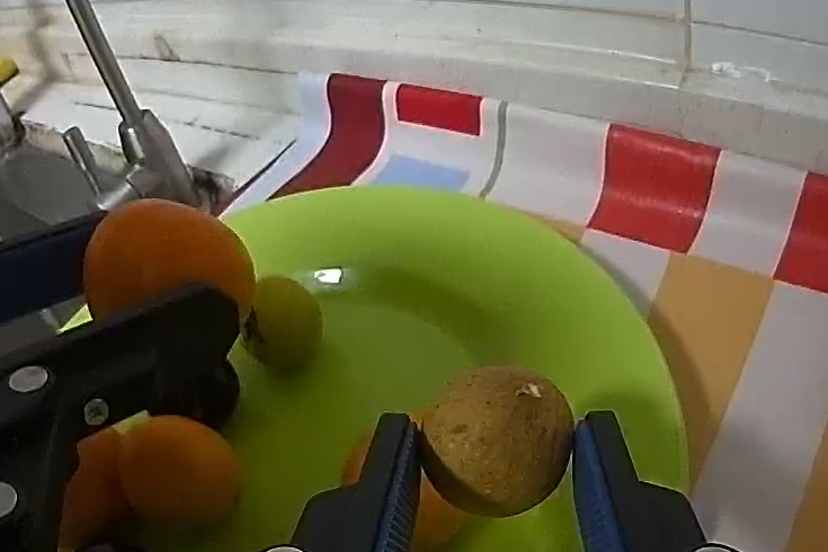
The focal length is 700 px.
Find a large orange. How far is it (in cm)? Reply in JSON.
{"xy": [165, 254], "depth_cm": 13.6}
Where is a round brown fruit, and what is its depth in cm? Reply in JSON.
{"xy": [495, 437], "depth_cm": 11.2}
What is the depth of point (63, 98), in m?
0.447
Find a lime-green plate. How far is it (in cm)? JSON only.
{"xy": [486, 239], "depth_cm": 22.5}
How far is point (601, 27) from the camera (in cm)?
24.7
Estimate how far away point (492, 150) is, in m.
0.277
